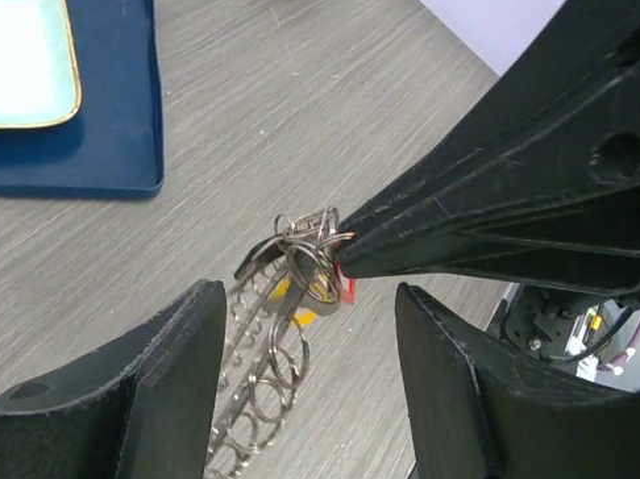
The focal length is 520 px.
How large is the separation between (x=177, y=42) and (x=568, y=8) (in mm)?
458

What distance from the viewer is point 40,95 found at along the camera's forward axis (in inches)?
15.41

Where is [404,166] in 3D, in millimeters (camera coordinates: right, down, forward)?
(90, -78, 547)

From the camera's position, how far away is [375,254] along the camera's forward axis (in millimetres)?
133

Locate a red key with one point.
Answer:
(350, 290)

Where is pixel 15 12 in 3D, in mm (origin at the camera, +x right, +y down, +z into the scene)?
(-250, -186, 417)

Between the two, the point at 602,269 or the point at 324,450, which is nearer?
the point at 602,269

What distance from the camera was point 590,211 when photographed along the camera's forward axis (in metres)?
0.120

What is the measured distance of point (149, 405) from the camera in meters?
0.082

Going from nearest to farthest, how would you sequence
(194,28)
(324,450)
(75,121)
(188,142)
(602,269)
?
(602,269)
(324,450)
(75,121)
(188,142)
(194,28)

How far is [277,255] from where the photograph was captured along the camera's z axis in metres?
0.159

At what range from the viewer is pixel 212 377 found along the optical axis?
0.130 metres

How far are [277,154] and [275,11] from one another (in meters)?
0.196

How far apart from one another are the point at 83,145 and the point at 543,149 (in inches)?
15.15

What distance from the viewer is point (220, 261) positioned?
1.354 ft

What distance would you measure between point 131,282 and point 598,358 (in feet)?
1.554

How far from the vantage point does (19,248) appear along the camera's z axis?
354mm

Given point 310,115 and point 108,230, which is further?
point 310,115
